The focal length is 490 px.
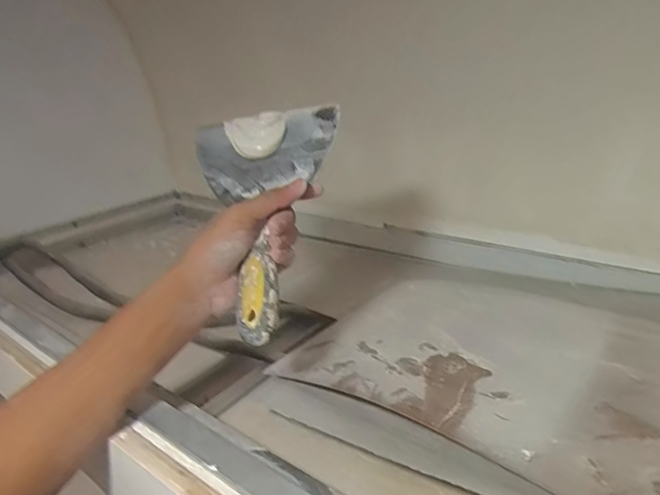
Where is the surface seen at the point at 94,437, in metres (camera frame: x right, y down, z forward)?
(-0.176, 0.142, 0.357)

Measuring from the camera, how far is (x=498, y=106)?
613 millimetres

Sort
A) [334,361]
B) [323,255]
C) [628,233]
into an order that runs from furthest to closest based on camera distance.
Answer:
[323,255] > [628,233] > [334,361]

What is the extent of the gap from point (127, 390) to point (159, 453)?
53 millimetres

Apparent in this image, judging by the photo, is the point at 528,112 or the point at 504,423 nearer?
the point at 504,423

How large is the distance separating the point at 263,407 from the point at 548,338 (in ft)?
0.933

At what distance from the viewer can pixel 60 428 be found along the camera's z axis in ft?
1.124

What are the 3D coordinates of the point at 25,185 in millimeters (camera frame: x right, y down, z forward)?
(-398, -81, 619)

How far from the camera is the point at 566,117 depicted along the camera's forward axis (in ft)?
1.928

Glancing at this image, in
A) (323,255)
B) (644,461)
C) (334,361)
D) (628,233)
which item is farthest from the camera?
(323,255)

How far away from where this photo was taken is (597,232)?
0.610 meters

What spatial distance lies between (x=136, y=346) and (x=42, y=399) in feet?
0.234

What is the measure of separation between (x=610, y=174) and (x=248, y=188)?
425mm

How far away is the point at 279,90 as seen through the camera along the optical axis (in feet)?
3.761

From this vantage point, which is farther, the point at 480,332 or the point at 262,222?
the point at 480,332

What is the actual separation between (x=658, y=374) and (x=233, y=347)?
0.401 m

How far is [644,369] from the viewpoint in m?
0.439

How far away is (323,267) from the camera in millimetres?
722

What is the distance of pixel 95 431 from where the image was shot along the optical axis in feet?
1.172

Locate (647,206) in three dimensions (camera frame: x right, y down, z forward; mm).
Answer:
(358, -47, 576)

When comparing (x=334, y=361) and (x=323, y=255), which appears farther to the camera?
(x=323, y=255)

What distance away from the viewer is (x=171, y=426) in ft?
1.249

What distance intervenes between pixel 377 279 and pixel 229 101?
1.927ft
